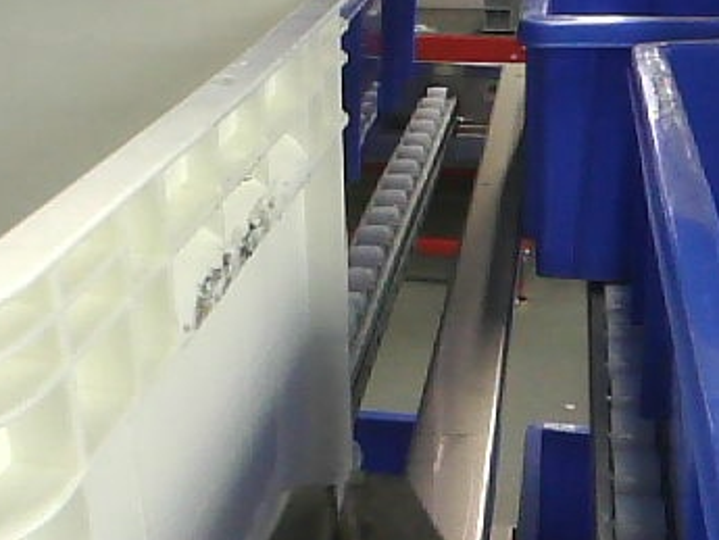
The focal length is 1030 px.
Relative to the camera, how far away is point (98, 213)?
0.652ft

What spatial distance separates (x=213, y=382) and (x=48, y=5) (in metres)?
0.223

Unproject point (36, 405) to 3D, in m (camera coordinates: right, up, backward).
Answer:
(-0.060, -0.025, -0.192)

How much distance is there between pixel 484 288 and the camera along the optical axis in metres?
0.646

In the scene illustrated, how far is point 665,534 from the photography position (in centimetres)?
44.5

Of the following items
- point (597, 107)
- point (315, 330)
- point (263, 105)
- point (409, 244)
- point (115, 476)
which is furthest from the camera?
point (409, 244)

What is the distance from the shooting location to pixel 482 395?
538mm

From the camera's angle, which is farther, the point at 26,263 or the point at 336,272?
the point at 336,272

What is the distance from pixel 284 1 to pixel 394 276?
34.3 centimetres

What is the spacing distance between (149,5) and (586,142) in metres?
0.297

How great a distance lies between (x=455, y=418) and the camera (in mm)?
516

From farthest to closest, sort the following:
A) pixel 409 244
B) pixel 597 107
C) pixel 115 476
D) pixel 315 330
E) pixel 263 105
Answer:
pixel 409 244
pixel 597 107
pixel 315 330
pixel 263 105
pixel 115 476

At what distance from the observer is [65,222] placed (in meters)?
0.192

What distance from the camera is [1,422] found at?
0.602 ft

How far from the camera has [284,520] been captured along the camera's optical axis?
0.345 feet

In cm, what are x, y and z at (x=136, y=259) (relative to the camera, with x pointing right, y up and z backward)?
(-4.8, 0.2, -22.0)

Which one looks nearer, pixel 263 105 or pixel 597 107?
pixel 263 105

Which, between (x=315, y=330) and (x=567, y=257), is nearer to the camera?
(x=315, y=330)

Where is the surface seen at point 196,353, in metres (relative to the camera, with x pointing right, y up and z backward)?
(-0.044, -0.023, -0.278)

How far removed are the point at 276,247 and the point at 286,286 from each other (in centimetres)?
2.7

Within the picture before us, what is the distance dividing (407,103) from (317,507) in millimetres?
1001

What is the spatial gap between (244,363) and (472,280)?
0.347 meters

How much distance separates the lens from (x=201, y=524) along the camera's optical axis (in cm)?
29.8
